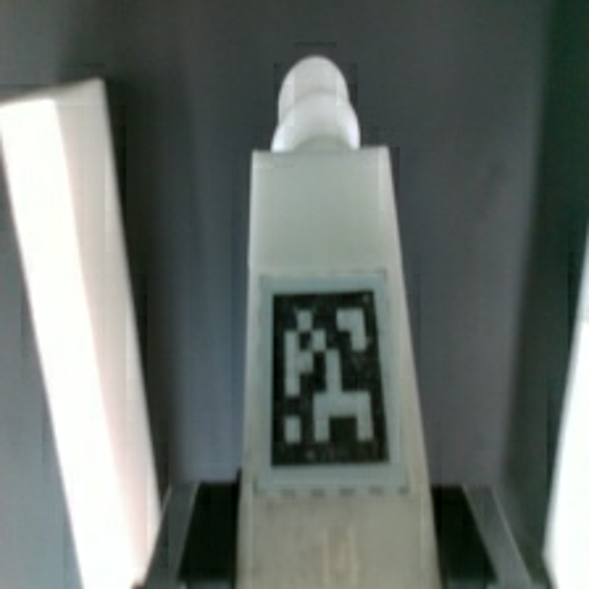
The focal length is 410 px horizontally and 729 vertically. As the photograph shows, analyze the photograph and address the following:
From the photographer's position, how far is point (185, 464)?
199mm

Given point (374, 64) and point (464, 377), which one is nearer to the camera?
point (374, 64)

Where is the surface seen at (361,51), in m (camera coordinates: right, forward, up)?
(0.023, 0.152, 0.049)

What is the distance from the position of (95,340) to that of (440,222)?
135mm

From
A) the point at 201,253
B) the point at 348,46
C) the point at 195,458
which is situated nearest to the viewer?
the point at 348,46

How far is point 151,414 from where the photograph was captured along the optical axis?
194 millimetres

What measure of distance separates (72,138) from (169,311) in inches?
2.19

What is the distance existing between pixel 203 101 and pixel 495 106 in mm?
109

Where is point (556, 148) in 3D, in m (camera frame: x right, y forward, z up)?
(0.094, 0.153, 0.029)

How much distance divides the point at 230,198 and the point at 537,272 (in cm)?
12.3

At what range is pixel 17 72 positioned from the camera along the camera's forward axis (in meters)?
0.17

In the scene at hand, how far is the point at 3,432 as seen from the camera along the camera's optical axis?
0.20 metres

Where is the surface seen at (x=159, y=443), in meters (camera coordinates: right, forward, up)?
(-0.066, 0.198, -0.041)

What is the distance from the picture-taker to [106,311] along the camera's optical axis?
0.542 feet

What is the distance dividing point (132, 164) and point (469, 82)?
0.429ft

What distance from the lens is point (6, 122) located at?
0.14m

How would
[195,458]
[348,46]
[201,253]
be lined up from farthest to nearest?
[195,458] → [201,253] → [348,46]

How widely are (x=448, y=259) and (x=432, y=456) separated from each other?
53 millimetres

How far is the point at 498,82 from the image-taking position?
0.492 ft

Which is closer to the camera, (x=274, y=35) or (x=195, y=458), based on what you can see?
(x=274, y=35)

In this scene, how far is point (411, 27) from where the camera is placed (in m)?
0.15

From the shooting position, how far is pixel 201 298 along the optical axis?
179 mm

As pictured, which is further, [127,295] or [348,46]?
[127,295]
